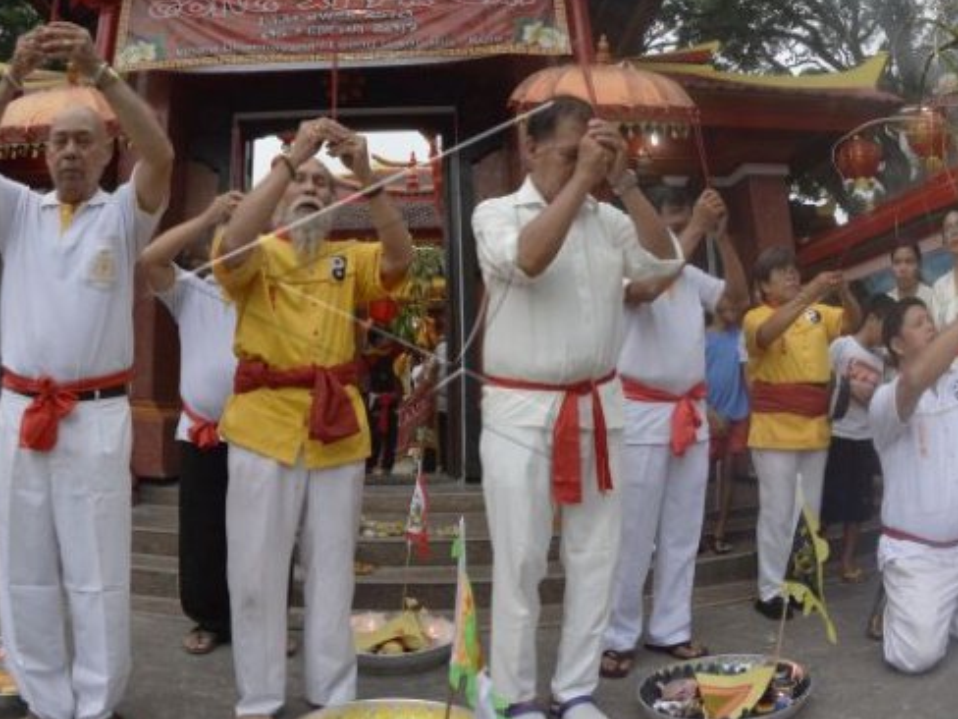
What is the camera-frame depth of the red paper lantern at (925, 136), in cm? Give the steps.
Edges: (920, 107), (934, 166)
Actual size across the view ≈ 24.5 cm
Size in the image = sqrt((934 - 920)^2 + (166 - 107)^2) = 61 px
Focal length ≈ 1000 px
Distance = focal length * actual size / size in the image = 1000 * 24.5 / 61 = 401.6 cm
